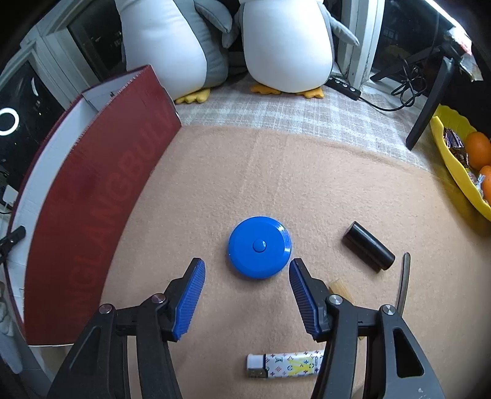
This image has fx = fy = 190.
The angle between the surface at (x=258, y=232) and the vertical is 89°.
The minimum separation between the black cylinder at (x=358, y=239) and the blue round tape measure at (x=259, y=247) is 48 mm.
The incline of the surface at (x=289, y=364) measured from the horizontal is 5°.
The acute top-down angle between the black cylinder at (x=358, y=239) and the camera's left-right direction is 44°.
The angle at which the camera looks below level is 63°.
